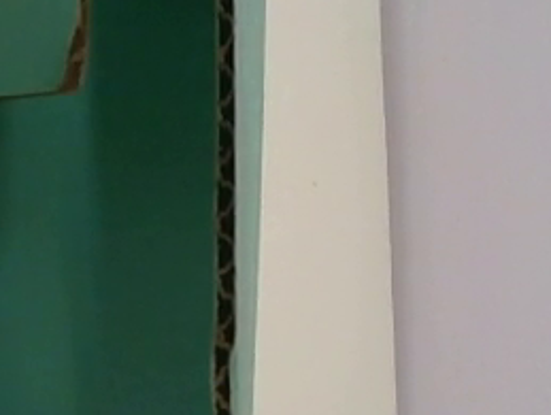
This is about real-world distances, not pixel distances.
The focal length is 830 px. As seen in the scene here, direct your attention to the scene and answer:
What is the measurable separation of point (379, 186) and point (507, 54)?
3.82 inches

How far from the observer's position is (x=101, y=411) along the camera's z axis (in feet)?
0.383

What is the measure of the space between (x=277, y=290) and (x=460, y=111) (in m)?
0.176

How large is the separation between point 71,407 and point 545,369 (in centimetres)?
39.7

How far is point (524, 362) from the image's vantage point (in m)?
0.471

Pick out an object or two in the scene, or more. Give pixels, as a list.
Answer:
- upright panel (230, 181)

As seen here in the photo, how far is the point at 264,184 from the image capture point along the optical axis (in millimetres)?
342

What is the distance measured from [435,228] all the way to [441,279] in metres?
0.030

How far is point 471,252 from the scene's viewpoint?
0.476 m

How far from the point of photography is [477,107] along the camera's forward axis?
0.462 metres

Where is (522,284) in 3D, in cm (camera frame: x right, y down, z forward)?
(13.6, 4.3, 46.5)

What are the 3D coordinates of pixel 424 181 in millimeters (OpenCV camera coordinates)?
(84, -14, 482)

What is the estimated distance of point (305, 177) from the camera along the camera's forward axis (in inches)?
14.94

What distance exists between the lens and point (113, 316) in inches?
4.63

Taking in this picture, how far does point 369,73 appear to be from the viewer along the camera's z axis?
46.1cm
